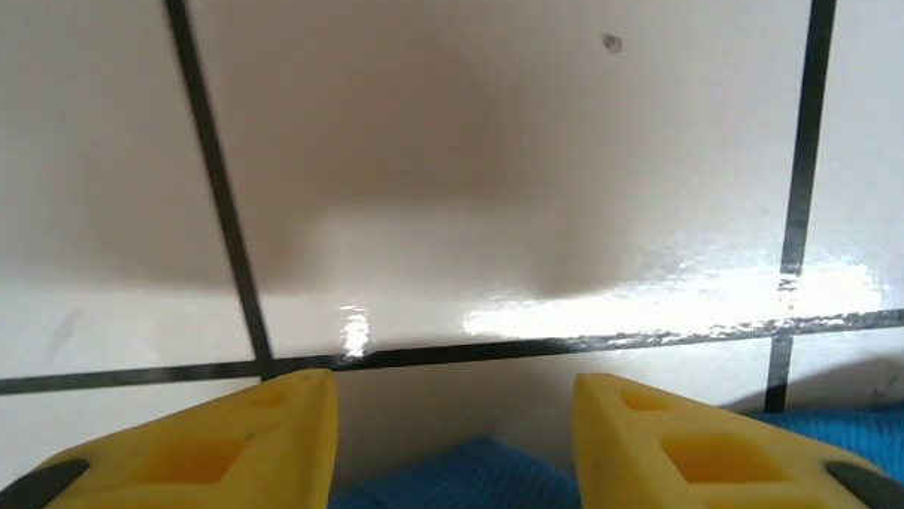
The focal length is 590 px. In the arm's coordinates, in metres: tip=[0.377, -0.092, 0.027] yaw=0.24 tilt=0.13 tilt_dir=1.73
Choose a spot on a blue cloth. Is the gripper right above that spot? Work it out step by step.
Blue cloth: at (482, 491)
Spot straight below the gripper: (451, 333)
Gap right in the image ≈ 0.006 m
Gap up in the image ≈ -0.027 m
Image right, in the arm's axes = (cos(yaw), sin(yaw)) = (cos(0.24), sin(0.24)) = (0.971, 0.238)
Image up, in the arm's axes = (-sin(yaw), cos(yaw)) = (-0.238, 0.971)
Move = gap right × image right + gap up × image up = 0.006 × (0.971, 0.238) + (-0.027) × (-0.238, 0.971) = (0.012, -0.025) m
Target = tip + move = (0.377, -0.092) + (0.012, -0.025) = (0.389, -0.117) m
Length of the move = √(0.012² + (-0.025)²) = 0.028 m
Lined up (within 0.02 m)? 0.028 ≥ 0.02, so no
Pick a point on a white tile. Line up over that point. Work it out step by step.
White tile: at (100, 270)
Spot straight below the gripper: (451, 333)
Gap right in the image ≈ -0.065 m
Gap up in the image ≈ 0.012 m
Image right, in the arm's axes = (cos(yaw), sin(yaw)) = (cos(0.24), sin(0.24)) = (0.971, 0.238)
Image up, in the arm's axes = (-sin(yaw), cos(yaw)) = (-0.238, 0.971)
Move = gap right × image right + gap up × image up = -0.065 × (0.971, 0.238) + 0.012 × (-0.238, 0.971) = (-0.066, -0.004) m
Target = tip + move = (0.377, -0.092) + (-0.066, -0.004) = (0.311, -0.096) m
Length of the move = √((-0.066)² + (-0.004)²) = 0.066 m
Lined up to begin with (within 0.02 m)? 0.066 ≥ 0.02, so no
